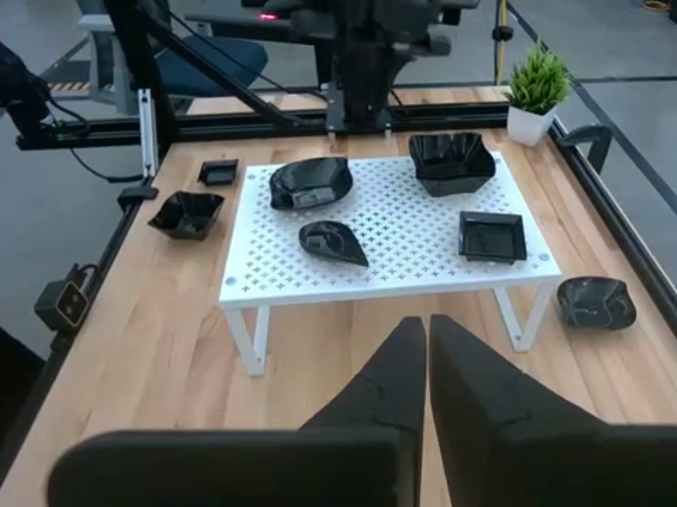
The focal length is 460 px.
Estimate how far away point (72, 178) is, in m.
2.137
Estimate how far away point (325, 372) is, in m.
0.504
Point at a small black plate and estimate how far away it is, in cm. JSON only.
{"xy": [492, 240], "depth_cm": 43.8}
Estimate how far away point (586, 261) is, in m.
0.627
